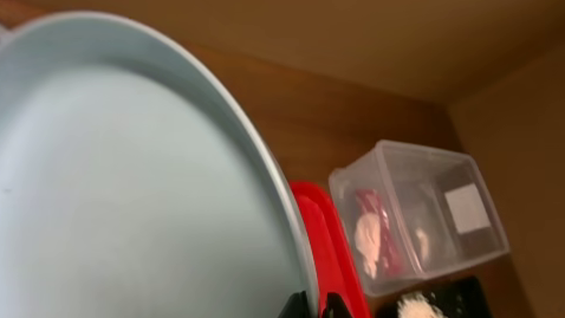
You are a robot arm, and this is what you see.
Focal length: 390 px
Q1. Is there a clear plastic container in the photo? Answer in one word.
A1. Yes

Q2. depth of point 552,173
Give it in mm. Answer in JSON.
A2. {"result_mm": 769}

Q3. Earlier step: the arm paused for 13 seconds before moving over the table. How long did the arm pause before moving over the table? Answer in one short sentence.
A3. The arm paused for 13 seconds.

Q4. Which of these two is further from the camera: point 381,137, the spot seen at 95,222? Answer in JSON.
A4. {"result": "point 381,137"}

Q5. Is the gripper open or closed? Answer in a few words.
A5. It looks slightly open.

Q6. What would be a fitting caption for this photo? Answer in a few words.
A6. Wrist-camera view of containers on a wooden surface

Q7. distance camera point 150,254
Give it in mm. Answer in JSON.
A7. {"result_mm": 101}

